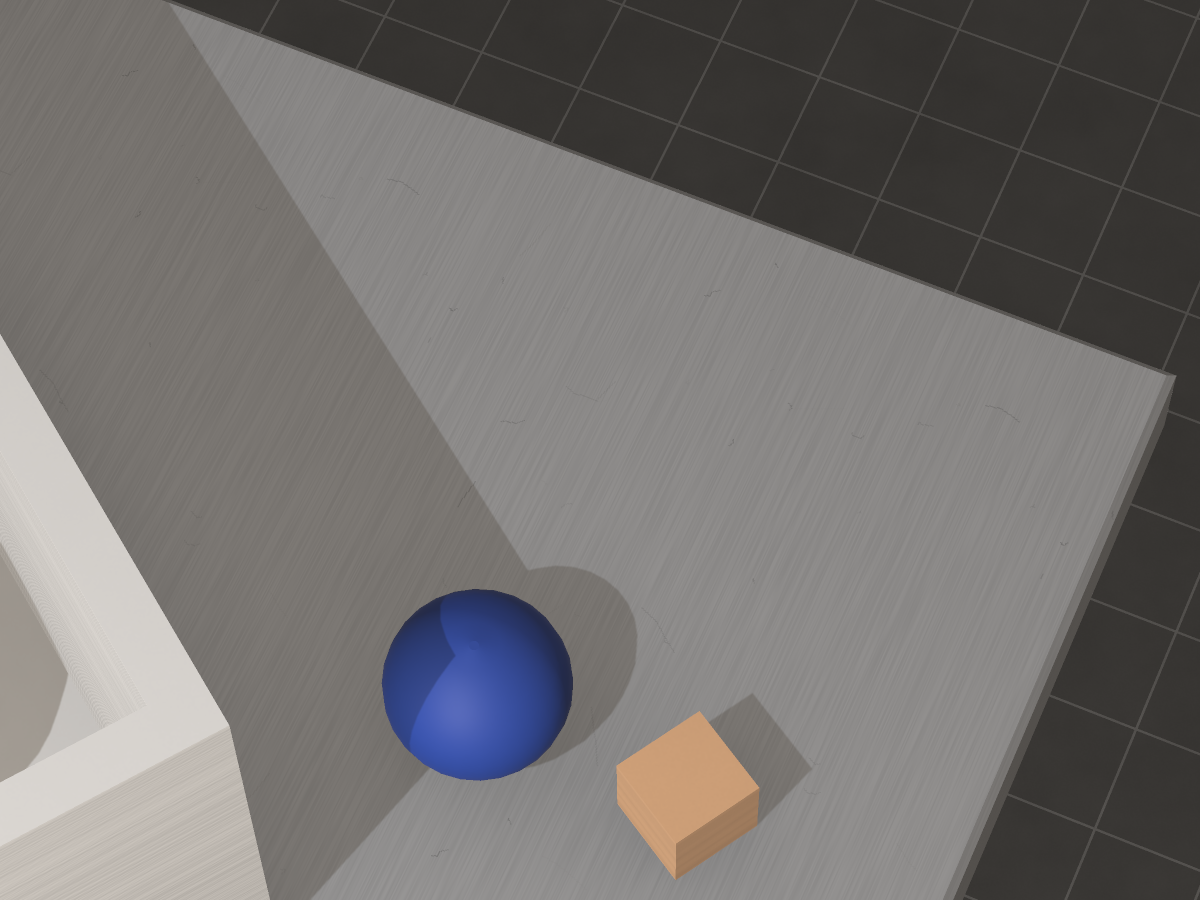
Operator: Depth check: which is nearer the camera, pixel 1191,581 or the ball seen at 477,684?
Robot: The ball seen at 477,684.
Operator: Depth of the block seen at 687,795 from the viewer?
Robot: 0.915 m.
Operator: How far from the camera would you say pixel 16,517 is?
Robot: 0.883 m.
